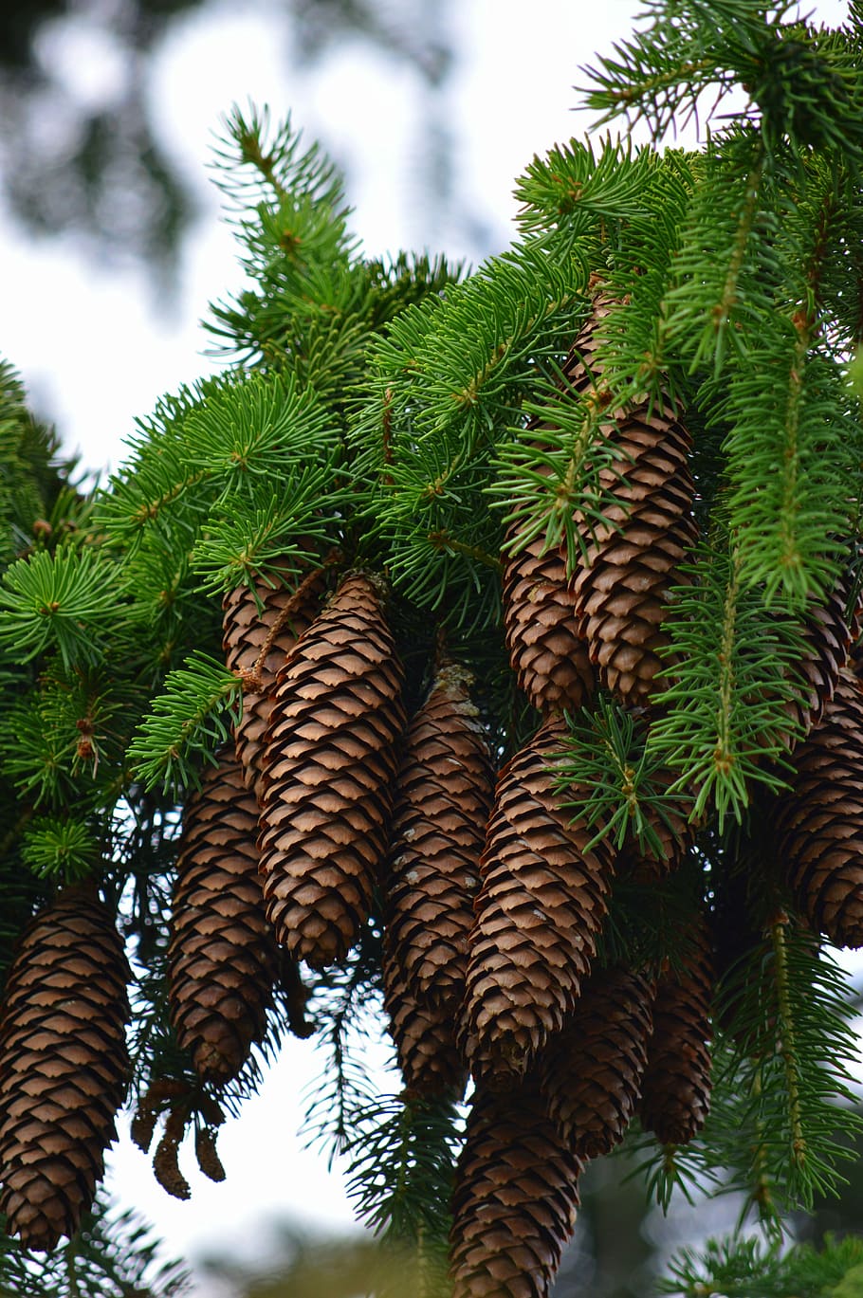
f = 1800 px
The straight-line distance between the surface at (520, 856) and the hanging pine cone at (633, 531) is 11.5 cm.
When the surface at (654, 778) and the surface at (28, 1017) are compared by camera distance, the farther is the surface at (28, 1017).
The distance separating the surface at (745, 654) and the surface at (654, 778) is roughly 5.1 cm.
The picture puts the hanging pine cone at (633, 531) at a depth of 59.9 cm.
